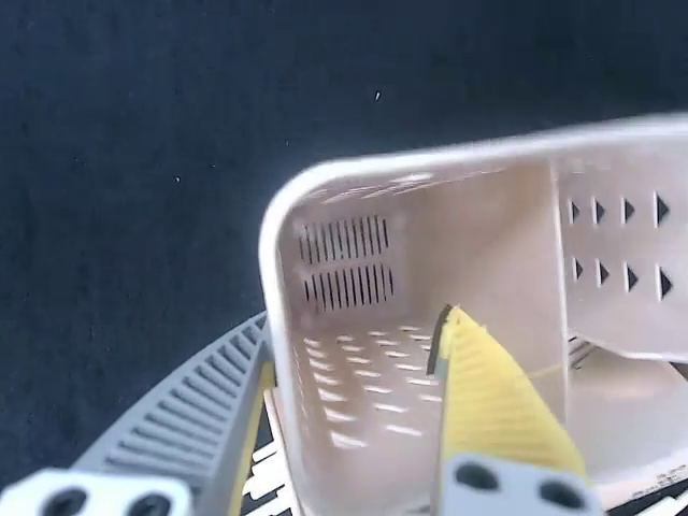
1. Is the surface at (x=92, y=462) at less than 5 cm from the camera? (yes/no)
no
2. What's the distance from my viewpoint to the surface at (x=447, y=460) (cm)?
8.0 cm
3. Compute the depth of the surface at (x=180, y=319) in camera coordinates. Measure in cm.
25.5 cm
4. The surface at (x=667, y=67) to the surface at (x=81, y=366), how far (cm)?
35.1 cm
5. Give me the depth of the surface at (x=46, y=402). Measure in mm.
252 mm
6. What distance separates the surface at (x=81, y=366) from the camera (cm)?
25.2 cm
